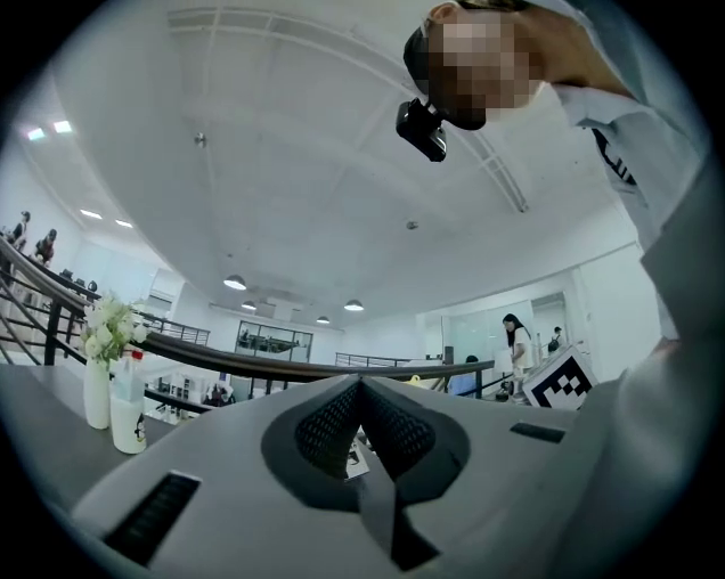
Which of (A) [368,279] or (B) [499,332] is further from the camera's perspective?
(A) [368,279]

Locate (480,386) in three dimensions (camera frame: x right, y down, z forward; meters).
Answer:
(1.039, 0.863, 1.222)

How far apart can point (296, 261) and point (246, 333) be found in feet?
12.18

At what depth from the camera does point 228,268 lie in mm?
4791

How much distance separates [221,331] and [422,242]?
294.45 inches

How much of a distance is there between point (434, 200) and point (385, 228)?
1.15m

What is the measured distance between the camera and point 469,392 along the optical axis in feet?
3.75

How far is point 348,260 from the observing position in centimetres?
458.2

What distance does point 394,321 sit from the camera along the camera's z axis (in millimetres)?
5165

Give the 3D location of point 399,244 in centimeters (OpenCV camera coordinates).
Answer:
(86.9, -105.9, 390.5)

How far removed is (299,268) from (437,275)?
12.562 feet

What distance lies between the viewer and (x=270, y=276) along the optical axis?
5.45 metres

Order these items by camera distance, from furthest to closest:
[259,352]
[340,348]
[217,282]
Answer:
[340,348] > [259,352] > [217,282]

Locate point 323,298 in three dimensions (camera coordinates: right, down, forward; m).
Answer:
(-1.569, 0.343, 6.741)

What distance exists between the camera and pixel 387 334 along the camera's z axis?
5311 mm

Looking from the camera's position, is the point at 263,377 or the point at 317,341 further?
the point at 317,341

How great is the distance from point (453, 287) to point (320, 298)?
16.279 ft

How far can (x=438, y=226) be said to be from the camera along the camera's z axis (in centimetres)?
322.6

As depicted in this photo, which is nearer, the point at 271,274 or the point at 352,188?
the point at 352,188

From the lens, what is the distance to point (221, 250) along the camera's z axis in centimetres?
404.6

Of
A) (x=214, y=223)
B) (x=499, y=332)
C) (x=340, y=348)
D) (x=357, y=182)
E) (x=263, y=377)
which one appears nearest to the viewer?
(x=263, y=377)

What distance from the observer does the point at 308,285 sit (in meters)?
5.96

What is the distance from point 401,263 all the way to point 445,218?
1868 mm
